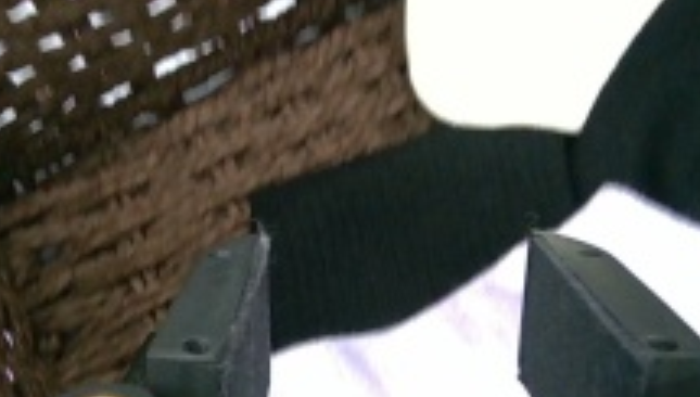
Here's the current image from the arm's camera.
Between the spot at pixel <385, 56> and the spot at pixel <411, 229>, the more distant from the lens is the spot at pixel <385, 56>.
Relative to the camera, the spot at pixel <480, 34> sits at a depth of 0.172m.
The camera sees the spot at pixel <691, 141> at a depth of 0.159m.
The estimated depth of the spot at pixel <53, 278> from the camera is 0.183m.
